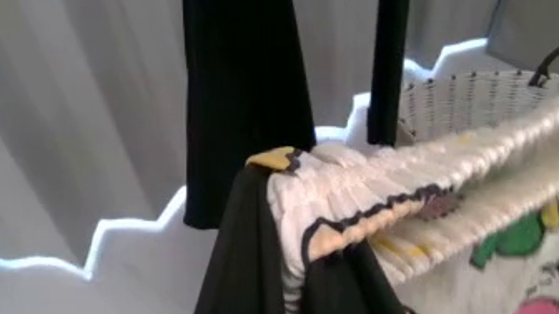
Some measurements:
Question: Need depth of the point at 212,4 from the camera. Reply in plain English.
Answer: Along the camera's viewing axis, the point at 212,4 is 0.557 m out.

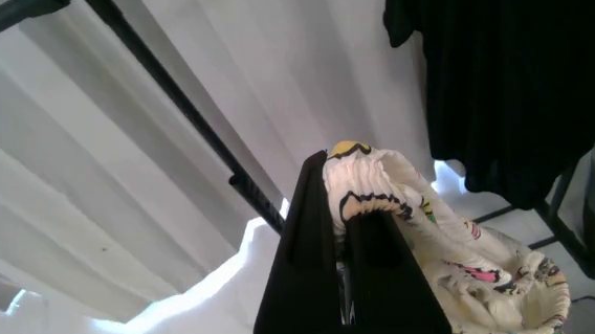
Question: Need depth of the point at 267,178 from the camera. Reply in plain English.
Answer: Along the camera's viewing axis, the point at 267,178 is 1.275 m out.

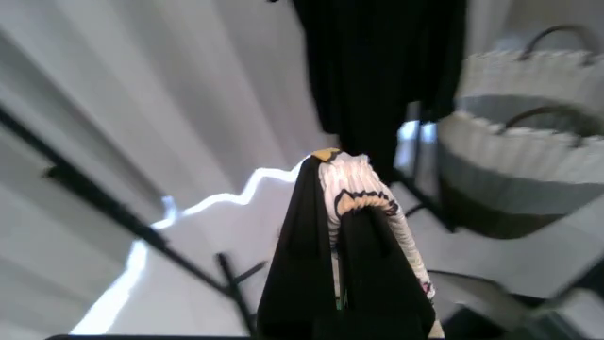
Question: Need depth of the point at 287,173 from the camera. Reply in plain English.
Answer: Along the camera's viewing axis, the point at 287,173 is 1.252 m out.

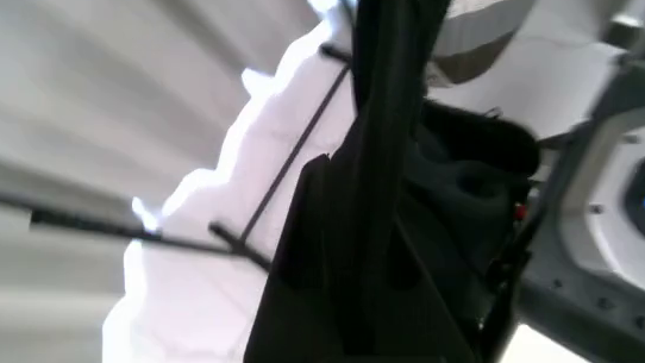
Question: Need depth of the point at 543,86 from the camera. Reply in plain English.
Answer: Along the camera's viewing axis, the point at 543,86 is 1.116 m out.

